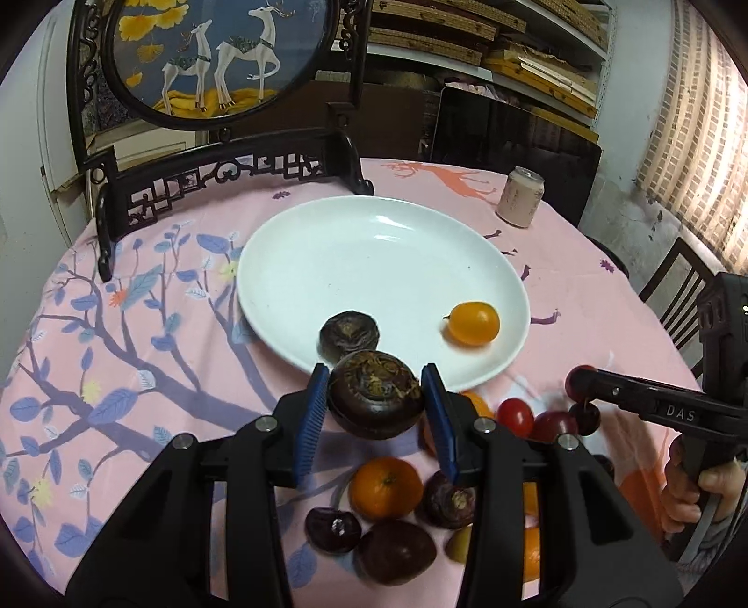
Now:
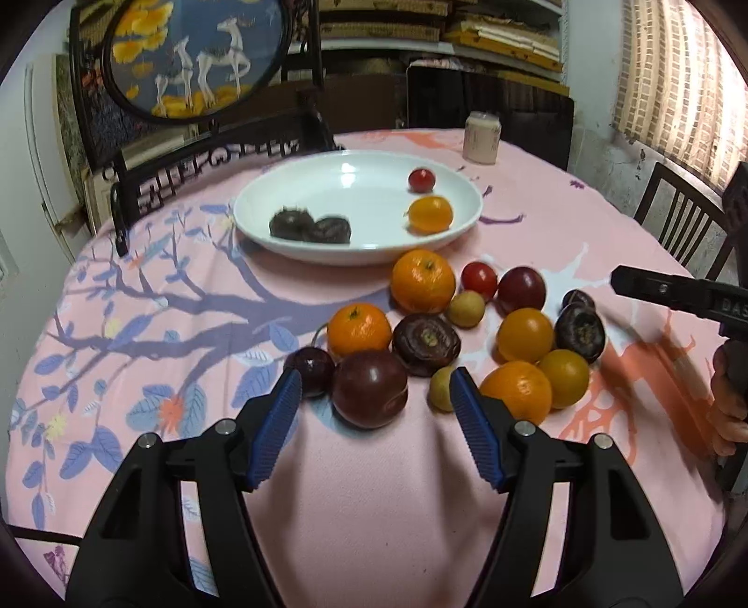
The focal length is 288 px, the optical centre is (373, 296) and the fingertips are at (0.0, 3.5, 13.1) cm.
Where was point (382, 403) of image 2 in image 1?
[409, 573]
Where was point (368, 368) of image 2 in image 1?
[399, 547]
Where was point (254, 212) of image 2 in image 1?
[262, 276]
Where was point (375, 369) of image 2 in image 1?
[406, 549]
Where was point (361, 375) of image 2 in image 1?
[392, 551]
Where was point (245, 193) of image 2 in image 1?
[253, 242]
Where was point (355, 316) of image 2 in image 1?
[388, 484]
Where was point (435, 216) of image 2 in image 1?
[481, 330]
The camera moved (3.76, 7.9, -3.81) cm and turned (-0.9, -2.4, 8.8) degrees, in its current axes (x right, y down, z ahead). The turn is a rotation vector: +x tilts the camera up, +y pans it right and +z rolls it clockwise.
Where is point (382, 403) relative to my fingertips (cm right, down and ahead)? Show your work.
Same point in image 1: (409, 573)
Lens distortion: too large to triangulate
Estimated depth ≈ 12.6 cm
Right of the camera ≈ 0.4 cm
Down from the camera ≈ 4.9 cm
Offset = (right, down, depth) - fingertips = (0.4, 4.9, 12.6) - (0.0, 3.5, 13.1) = (0.4, 1.4, -0.5) cm
Between the fingers? maybe
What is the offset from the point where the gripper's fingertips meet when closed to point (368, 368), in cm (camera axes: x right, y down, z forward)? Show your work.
Same point in image 1: (399, 547)
Lens distortion: too large to triangulate
Estimated depth ≈ 13.0 cm
Right of the camera = (x - centre x) * depth / focal length = (368 - 373) * 13.0 / 288 = -0.2 cm
Down from the camera = (y - centre y) * depth / focal length = (368 - 296) * 13.0 / 288 = 3.2 cm
Offset = (right, down, depth) - fingertips = (-0.2, 3.2, 13.0) - (0.0, 3.5, 13.1) = (-0.2, -0.3, -0.1) cm
Between the fingers? yes
